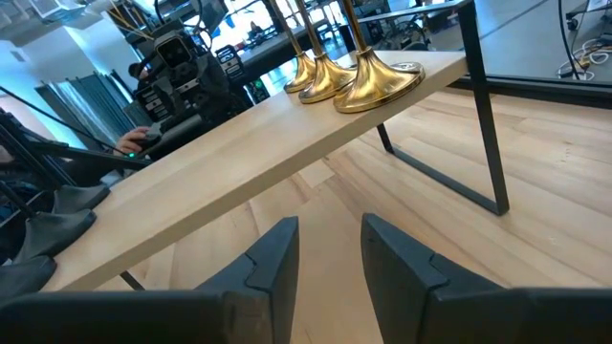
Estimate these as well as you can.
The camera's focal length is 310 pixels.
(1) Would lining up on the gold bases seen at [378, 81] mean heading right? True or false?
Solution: True
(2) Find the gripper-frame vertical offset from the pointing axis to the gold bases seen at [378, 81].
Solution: The gripper should go 4.1 centimeters up.
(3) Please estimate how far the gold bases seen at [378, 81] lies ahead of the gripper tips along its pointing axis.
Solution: Estimated 11.8 centimeters.
